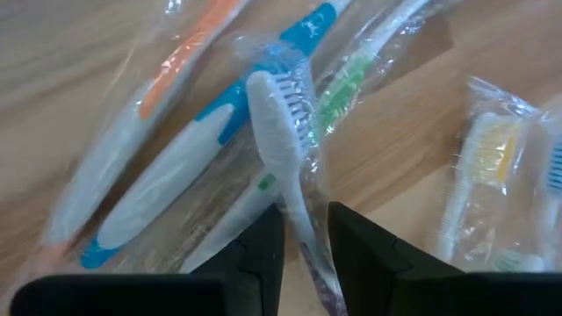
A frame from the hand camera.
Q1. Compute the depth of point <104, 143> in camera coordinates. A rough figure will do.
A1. 9 cm

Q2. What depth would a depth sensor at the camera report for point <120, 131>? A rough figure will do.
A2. 9 cm

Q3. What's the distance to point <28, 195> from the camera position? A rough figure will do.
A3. 9 cm

